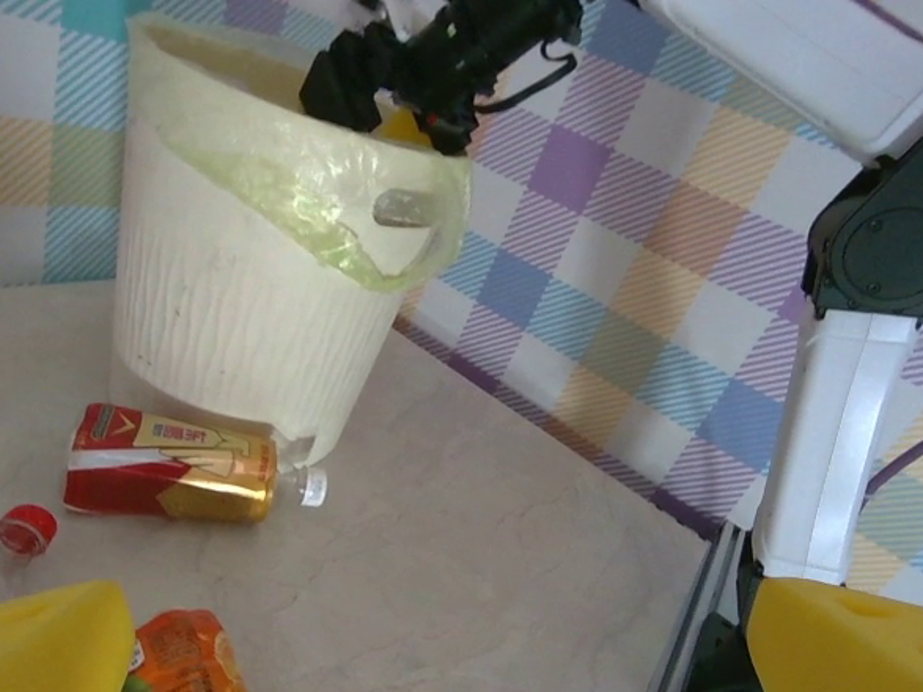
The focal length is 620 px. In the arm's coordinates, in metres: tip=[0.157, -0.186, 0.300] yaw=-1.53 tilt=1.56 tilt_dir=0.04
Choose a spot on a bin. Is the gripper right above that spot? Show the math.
Bin: at (224, 315)
Spot straight below the gripper: below the picture
Error right in the picture: about -0.111 m
Error up in the picture: about 0.341 m
Picture right, in the arm's axes = (cos(yaw), sin(yaw)) = (cos(-1.53), sin(-1.53)) = (0.041, -0.999)
Picture up, in the arm's axes = (-sin(yaw), cos(yaw)) = (0.999, 0.041)
Move = error right * picture right + error up * picture up = -0.111 * (0.041, -0.999) + 0.341 * (0.999, 0.041) = (0.336, 0.125) m
Target = tip + move = (0.157, -0.186) + (0.336, 0.125) = (0.493, -0.061) m
Length of the move = sqrt(0.336^2 + 0.125^2) = 0.358 m
Lined up (within 0.02 m)? 0.358 >= 0.02, so no
